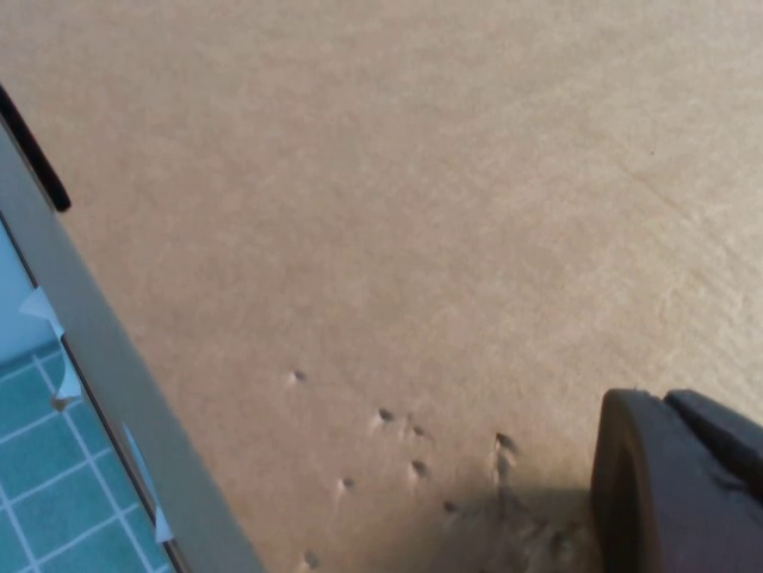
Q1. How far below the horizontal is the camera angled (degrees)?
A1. 49

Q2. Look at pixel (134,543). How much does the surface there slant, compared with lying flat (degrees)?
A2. 2

